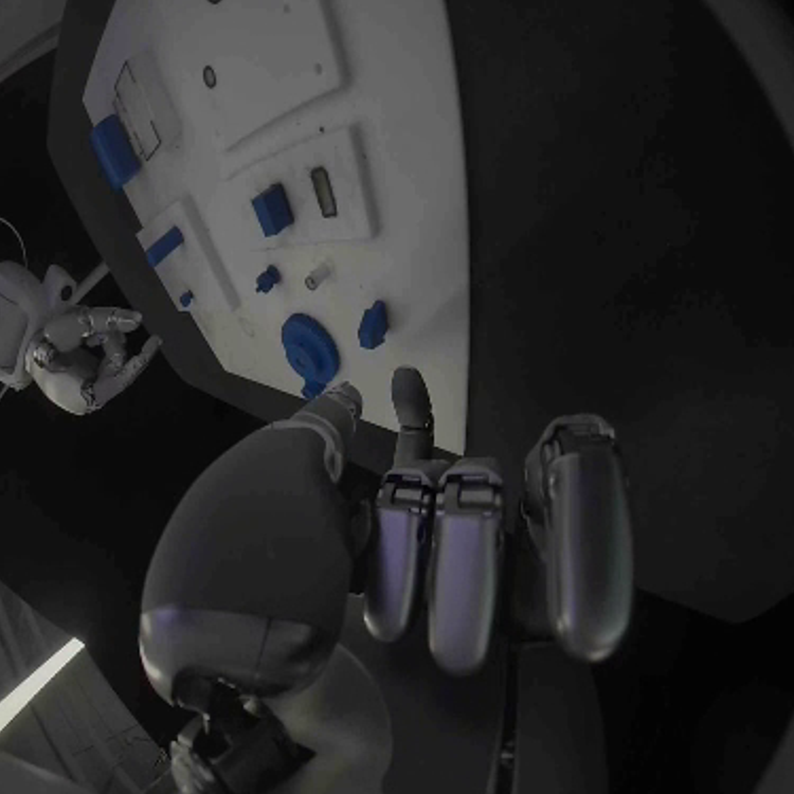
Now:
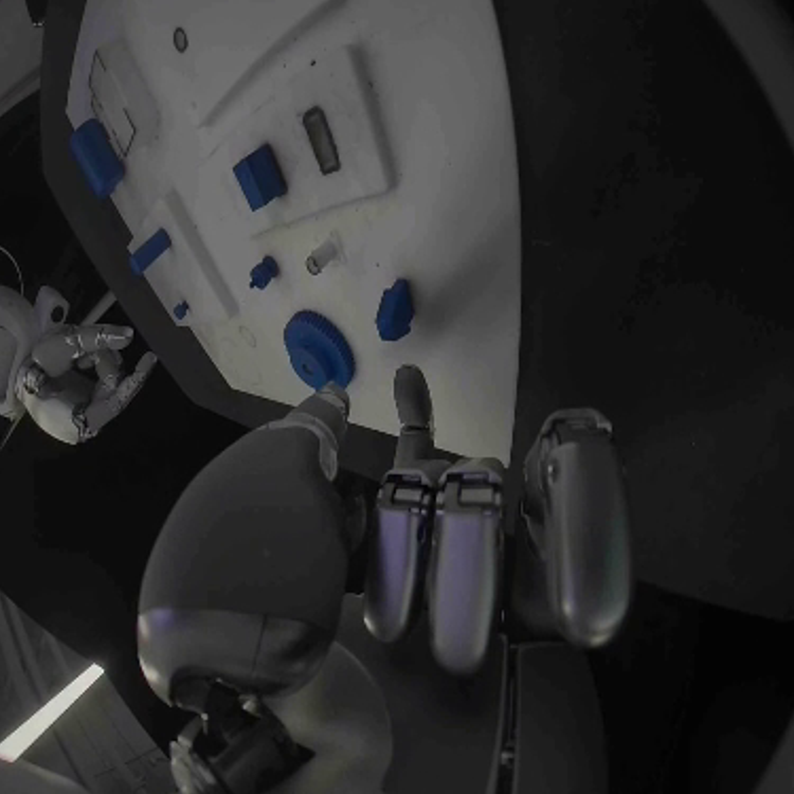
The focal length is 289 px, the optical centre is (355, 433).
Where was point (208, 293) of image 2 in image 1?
[213, 286]
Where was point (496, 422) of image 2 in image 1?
[452, 418]
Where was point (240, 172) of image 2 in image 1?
[256, 204]
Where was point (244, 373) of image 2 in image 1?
[239, 359]
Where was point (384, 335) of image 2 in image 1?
[364, 344]
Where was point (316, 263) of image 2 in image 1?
[313, 281]
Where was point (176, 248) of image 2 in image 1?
[188, 245]
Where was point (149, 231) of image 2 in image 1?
[162, 228]
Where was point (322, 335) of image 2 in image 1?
[314, 336]
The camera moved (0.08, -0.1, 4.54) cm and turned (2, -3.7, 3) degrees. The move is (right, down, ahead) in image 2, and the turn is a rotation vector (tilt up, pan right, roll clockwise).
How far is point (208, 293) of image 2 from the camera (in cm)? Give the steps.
In image 1: (213, 286)
Lens distortion: too large to triangulate
Depth ≈ 23.4 cm
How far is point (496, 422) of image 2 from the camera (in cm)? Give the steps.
In image 1: (452, 418)
Lens distortion: too large to triangulate
Depth ≈ 17.5 cm
